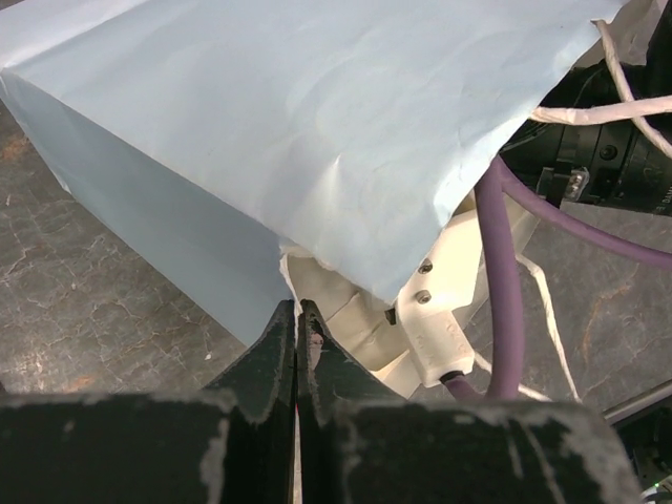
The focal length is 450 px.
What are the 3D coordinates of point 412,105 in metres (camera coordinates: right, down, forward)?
(0.023, -0.046, 0.143)

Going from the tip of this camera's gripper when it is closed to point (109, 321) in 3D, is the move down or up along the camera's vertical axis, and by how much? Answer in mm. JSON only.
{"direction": "down", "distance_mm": 30}

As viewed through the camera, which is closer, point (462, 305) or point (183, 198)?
point (183, 198)

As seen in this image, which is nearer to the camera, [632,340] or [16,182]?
[16,182]

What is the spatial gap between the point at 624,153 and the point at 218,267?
165mm

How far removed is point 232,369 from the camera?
0.090 m

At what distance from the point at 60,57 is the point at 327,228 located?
14.9 centimetres

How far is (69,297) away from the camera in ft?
0.976

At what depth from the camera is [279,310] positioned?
13.2 cm

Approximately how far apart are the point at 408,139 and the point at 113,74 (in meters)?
0.122

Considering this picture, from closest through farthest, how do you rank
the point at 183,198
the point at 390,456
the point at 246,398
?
1. the point at 390,456
2. the point at 246,398
3. the point at 183,198

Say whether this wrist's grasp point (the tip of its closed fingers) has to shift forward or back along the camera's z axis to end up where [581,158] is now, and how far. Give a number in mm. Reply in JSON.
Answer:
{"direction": "forward", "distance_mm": 43}

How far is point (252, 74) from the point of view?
0.520ft

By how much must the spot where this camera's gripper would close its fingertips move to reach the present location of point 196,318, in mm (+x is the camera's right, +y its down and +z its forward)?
(-92, 31, 184)

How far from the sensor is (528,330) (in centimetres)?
47.3

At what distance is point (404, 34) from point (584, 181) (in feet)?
0.315

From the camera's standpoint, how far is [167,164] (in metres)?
0.149

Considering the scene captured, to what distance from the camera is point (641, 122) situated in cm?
17.5

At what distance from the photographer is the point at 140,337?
1.028ft

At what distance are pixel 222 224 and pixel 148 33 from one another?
0.317ft

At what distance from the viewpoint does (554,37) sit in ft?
0.490

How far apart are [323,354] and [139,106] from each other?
122mm

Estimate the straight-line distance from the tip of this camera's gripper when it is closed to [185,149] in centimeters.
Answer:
6.6

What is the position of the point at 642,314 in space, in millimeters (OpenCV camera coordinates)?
(358, 74, 556)

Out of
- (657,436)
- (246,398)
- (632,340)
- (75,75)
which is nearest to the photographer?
(246,398)

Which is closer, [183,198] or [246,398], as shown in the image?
[246,398]

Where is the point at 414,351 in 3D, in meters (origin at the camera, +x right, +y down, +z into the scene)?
(0.029, 0.038, 0.176)
